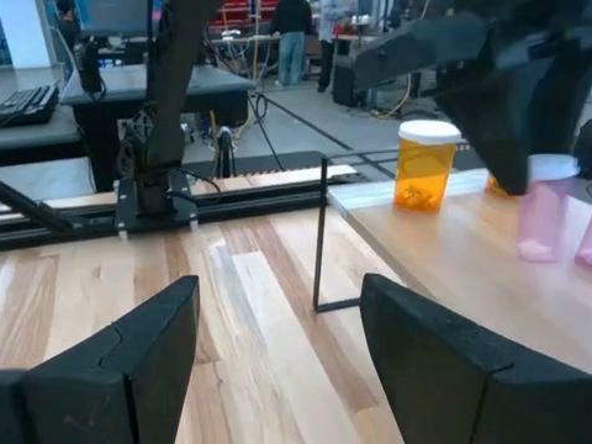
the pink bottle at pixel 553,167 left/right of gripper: Right
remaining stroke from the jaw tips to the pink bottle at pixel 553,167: 11.4 centimeters
